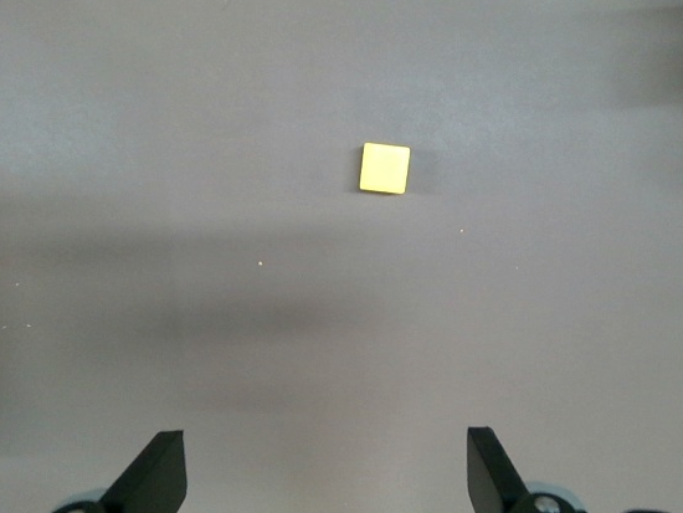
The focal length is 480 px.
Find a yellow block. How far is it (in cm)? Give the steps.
Location: (384, 170)
Edges: (361, 165), (407, 170)
Size in pixels = √((407 - 361)² + (170 - 165)²) = 46 px
Actual size ≈ 5.0 cm
Depth = focal length × actual size / size in pixels = 480 × 5.0 / 46 = 52.2 cm
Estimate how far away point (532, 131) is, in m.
0.550
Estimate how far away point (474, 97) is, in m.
0.545
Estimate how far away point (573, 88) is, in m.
0.539
